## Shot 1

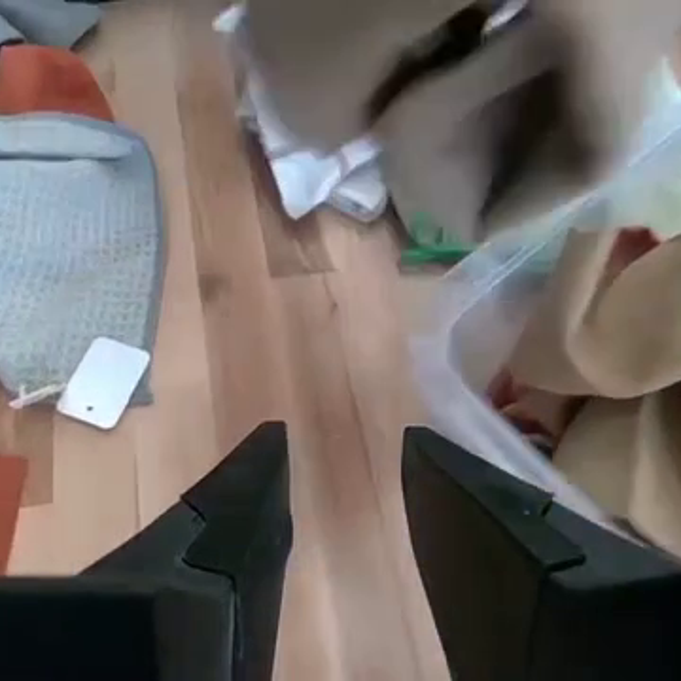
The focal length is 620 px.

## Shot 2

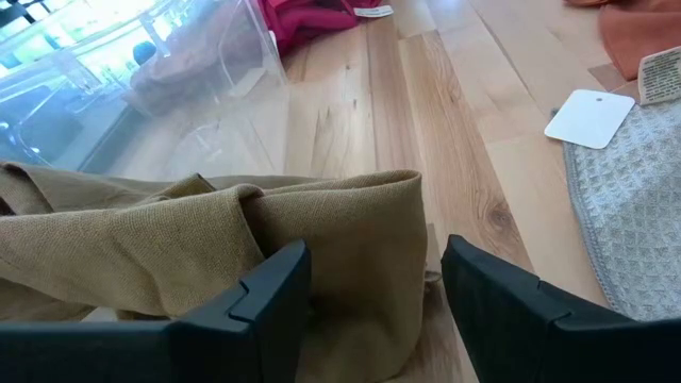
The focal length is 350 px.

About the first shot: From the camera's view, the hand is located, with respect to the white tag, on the right.
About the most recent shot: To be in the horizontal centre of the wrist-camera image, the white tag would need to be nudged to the left.
